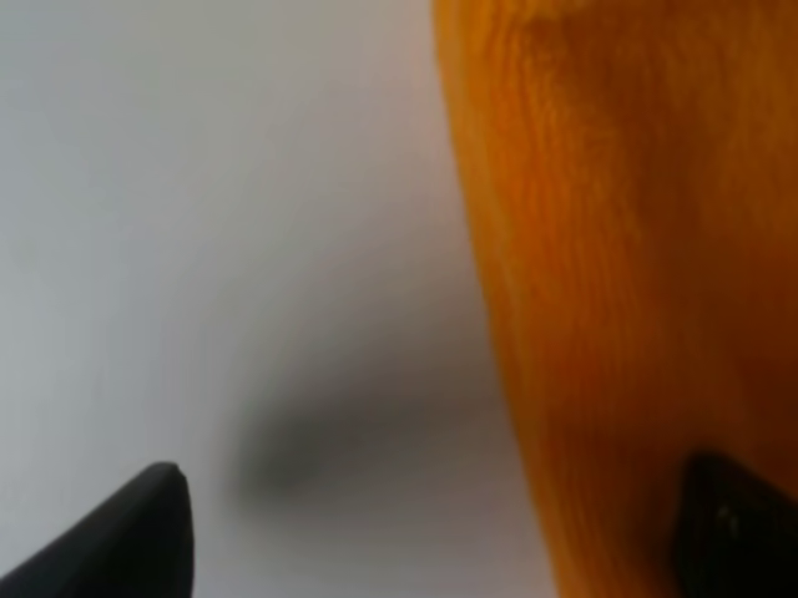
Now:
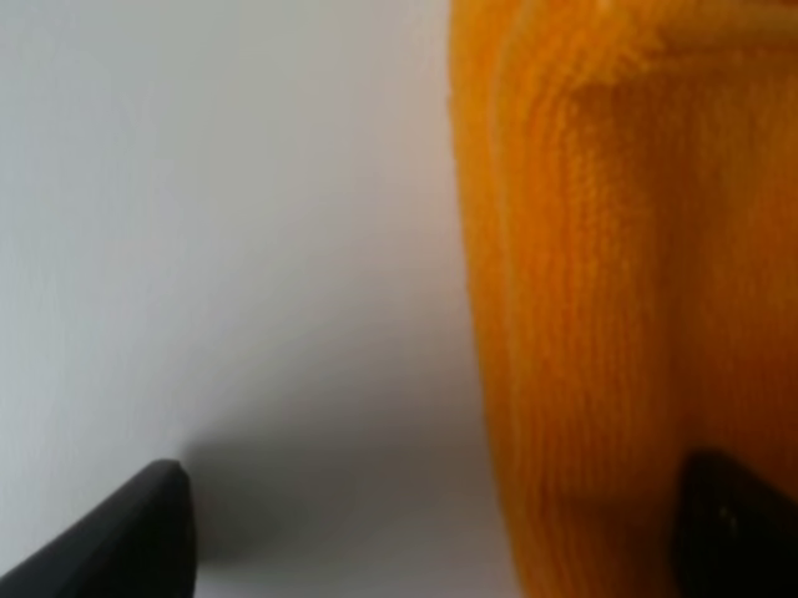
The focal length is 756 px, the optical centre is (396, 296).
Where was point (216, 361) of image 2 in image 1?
[243, 242]
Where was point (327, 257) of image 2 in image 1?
[336, 146]
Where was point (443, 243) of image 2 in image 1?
[439, 132]
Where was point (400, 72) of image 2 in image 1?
out of view
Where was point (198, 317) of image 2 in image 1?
[226, 202]
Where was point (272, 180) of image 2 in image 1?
[286, 77]
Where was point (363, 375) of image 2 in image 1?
[372, 252]
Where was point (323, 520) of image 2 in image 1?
[341, 379]
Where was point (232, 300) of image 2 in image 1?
[255, 187]
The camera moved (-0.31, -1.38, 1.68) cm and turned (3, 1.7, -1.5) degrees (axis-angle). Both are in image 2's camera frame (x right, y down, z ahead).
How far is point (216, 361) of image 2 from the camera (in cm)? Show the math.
Match in image 1: (243, 242)
Lens distortion: small
Corrected for the turn = (243, 242) rotated by (-3, -1.7, 1.5) degrees = (221, 277)
Disparity in y = 277 - 361 = -84 px
Pixels from centre = 277 - 296 = -19 px
Depth = (focal length * move down - pixels from centre * move ahead) / disparity = (756 * (-1.38) - (-19) * 1.68) / (-84) = (-1043.28 - (-31.92)) / (-84) = -1011.36 / (-84) = 12.0 cm
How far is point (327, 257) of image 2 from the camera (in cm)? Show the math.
Match in image 1: (336, 146)
Lens distortion: small
Corrected for the turn = (336, 146) rotated by (-3, -1.7, 1.5) degrees = (317, 185)
Disparity in y = 185 - 257 = -72 px
Pixels from centre = 185 - 296 = -111 px
Depth = (focal length * move down - pixels from centre * move ahead) / disparity = (756 * (-1.38) - (-111) * 1.68) / (-72) = (-1043.28 - (-186.48)) / (-72) = -856.8 / (-72) = 11.9 cm
